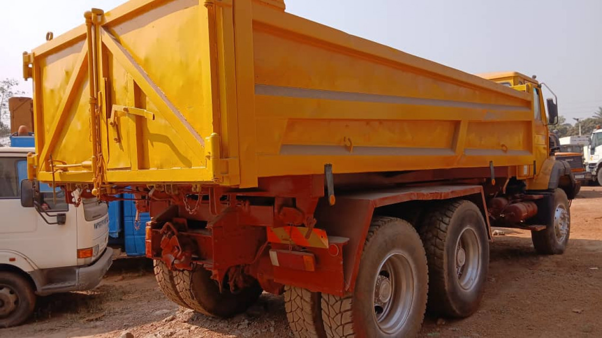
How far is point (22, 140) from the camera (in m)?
6.62
